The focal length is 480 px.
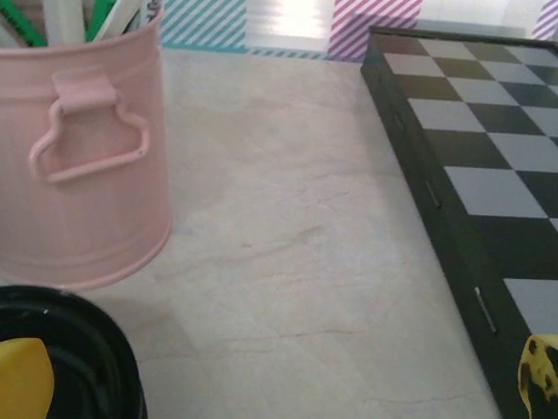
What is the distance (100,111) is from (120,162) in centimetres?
2.3

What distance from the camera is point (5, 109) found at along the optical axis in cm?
15.9

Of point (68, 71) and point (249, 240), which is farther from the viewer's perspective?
point (249, 240)

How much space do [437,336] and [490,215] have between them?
0.062 m

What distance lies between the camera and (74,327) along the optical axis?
0.507 feet

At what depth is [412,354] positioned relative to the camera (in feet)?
0.693

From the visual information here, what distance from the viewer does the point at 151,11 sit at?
0.186 m

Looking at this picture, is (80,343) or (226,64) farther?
(226,64)

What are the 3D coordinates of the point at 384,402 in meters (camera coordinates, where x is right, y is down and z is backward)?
(0.042, 0.077, -0.193)

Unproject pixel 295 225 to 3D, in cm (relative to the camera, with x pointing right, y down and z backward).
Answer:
(0.9, 0.9, -26.9)

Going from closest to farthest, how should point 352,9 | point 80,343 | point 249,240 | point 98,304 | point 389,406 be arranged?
point 80,343 → point 389,406 → point 98,304 → point 249,240 → point 352,9

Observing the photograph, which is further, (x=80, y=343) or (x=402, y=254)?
(x=402, y=254)

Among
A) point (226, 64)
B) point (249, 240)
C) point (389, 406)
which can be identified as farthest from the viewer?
point (226, 64)

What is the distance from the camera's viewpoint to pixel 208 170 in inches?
11.83

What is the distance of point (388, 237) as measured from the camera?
0.881 ft

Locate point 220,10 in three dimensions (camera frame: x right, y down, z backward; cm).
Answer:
(-5.9, -20.0, -46.5)

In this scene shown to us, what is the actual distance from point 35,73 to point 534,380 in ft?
0.530

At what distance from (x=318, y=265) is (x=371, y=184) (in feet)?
0.278

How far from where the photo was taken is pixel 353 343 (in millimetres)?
212

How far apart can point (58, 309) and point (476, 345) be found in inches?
6.71

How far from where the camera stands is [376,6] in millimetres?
468

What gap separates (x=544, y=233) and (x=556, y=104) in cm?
15.8

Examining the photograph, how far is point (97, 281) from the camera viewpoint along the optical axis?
22.0 cm
